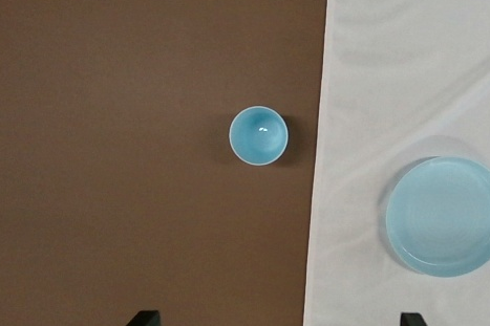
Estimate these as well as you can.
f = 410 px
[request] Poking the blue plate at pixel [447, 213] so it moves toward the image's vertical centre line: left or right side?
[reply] right
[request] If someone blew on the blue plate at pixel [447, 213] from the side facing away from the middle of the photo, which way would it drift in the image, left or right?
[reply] left
